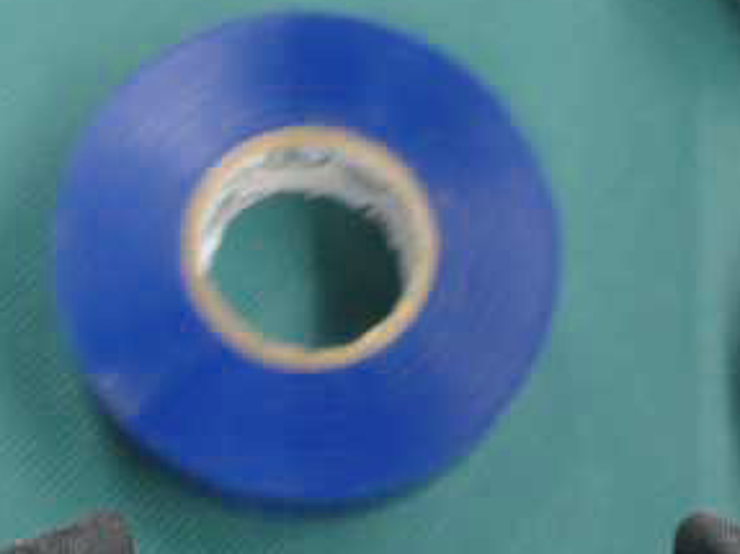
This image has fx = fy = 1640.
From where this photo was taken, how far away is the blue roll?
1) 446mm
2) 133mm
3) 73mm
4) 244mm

4

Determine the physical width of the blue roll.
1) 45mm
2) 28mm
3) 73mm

3

